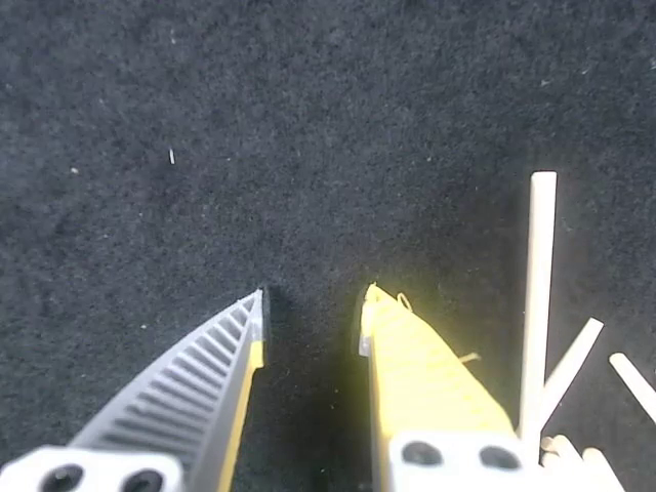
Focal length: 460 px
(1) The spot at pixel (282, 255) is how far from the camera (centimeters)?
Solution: 12.1 cm
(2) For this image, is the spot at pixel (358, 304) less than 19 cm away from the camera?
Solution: Yes
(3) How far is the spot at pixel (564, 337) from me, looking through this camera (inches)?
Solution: 5.5 in
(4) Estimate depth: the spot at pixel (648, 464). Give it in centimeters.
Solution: 15.1 cm
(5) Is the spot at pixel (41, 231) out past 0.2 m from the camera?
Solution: No
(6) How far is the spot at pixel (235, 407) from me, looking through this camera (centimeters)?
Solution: 8.9 cm
